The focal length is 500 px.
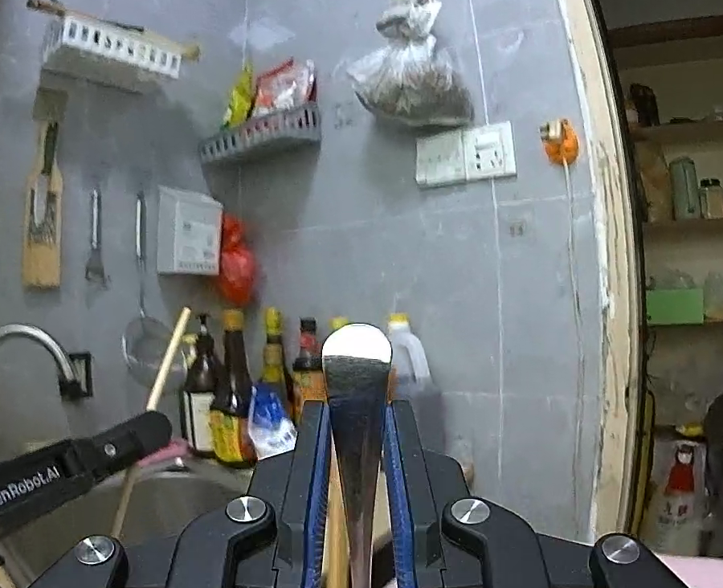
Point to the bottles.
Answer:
(234,393)

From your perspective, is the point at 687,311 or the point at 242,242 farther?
the point at 687,311

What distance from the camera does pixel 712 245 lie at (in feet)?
5.175

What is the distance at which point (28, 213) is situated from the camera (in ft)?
2.226

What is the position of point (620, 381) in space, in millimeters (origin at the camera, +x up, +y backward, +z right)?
(-130, -651, 382)

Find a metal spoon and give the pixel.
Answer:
(356, 554)

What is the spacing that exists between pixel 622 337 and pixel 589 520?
0.291m

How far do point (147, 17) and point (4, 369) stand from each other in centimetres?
75.7

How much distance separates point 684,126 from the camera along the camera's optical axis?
1.551m

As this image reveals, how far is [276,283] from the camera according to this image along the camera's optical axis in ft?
3.316

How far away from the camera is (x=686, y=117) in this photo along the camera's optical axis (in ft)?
5.253

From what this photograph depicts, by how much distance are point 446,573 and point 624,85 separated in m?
2.229

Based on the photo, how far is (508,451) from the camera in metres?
0.734

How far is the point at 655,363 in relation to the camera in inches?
66.35

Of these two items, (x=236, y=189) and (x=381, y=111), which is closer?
(x=381, y=111)

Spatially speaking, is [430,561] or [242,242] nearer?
[430,561]

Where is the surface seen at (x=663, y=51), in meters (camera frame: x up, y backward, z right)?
(1.009, -1.607, 1.273)

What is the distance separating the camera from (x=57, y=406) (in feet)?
2.336

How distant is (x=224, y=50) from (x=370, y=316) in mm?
727
